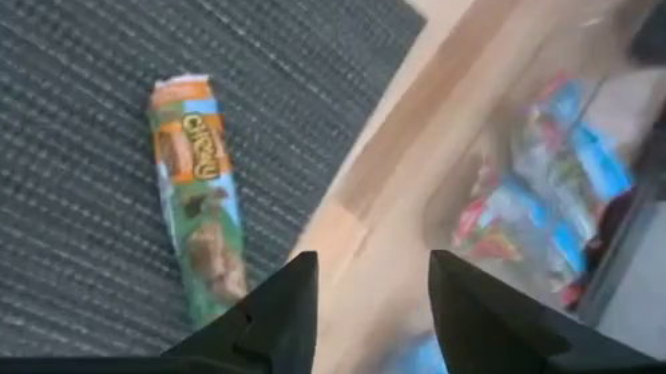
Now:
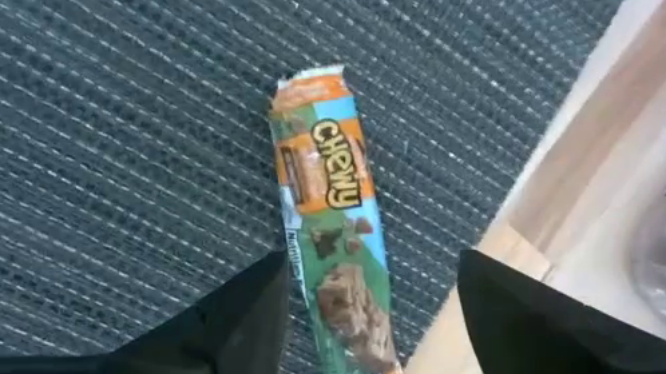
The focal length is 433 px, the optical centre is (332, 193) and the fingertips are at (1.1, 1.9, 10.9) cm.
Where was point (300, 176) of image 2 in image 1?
[172, 154]
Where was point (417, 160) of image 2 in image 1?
[266, 149]
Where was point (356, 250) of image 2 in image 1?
[216, 211]
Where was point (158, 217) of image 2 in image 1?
[51, 186]
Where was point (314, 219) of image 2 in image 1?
[183, 188]
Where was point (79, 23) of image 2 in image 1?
out of view
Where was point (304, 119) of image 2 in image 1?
[176, 111]
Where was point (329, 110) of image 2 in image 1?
[196, 106]
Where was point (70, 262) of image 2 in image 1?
out of view
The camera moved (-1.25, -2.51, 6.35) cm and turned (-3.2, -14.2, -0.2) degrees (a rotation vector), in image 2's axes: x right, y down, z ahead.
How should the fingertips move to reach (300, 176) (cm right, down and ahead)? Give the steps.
Same point in image 1: (172, 154)
Lens distortion: small
Corrected for the turn = (172, 154) rotated by (3.2, 14.2, 0.2) degrees = (285, 132)
Parallax in y = 132 − 176 = -44 px
Pixels from centre = 132 − 193 = -61 px
Depth = (focal length × move down − pixels from centre × move ahead) ÷ parallax = (433 × (-2.51) − (-61) × 6.35) ÷ (-44) = (-1086.83 − (-387.35)) ÷ (-44) = -699.48 ÷ (-44) = 15.9 cm
Right of the camera = (x − centre x) × depth ÷ focal length = (300 − 332) × 15.9 ÷ 433 = -1.2 cm
Down from the camera = (y − centre y) × depth ÷ focal length = (176 − 193) × 15.9 ÷ 433 = -0.6 cm
Offset = (right, down, depth) − fingertips = (-1.2, -0.6, 15.9) − (1.1, 1.9, 10.9) = (-2.3, -2.5, 5.0) cm
Between the fingers? no
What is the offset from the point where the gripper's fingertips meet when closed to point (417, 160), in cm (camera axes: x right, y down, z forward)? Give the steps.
Same point in image 1: (266, 149)
Lens distortion: small
Corrected for the turn = (266, 149) rotated by (3.2, 14.2, 0.2) degrees = (374, 125)
Parallax in x = 374 − 417 = -43 px
Pixels from centre = 374 − 332 = 42 px
Depth = (focal length × move right − pixels from centre × move ahead) ÷ parallax = (433 × (-1.25) − 42 × 6.35) ÷ (-43) = (-541.25 − 266.7) ÷ (-43) = -807.95 ÷ (-43) = 18.8 cm
Right of the camera = (x − centre x) × depth ÷ focal length = (417 − 332) × 18.8 ÷ 433 = 3.7 cm
Down from the camera = (y − centre y) × depth ÷ focal length = (160 − 193) × 18.8 ÷ 433 = -1.4 cm
Offset = (right, down, depth) − fingertips = (3.7, -1.4, 18.8) − (1.1, 1.9, 10.9) = (2.6, -3.3, 7.9) cm
Between the fingers? no
